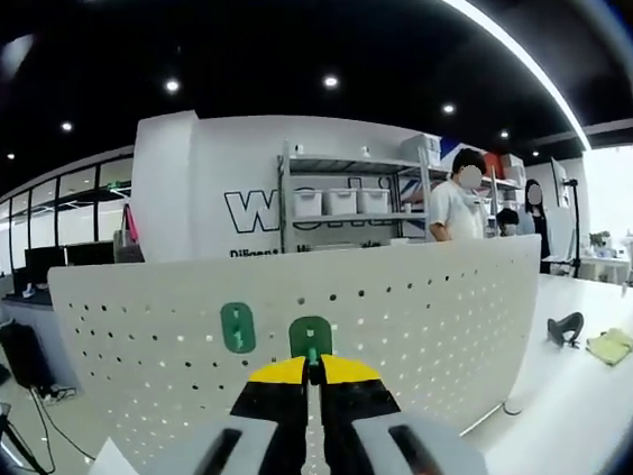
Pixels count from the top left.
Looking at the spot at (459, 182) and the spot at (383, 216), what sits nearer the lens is the spot at (459, 182).
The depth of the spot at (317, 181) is 270 cm.
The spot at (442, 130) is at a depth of 325 cm.
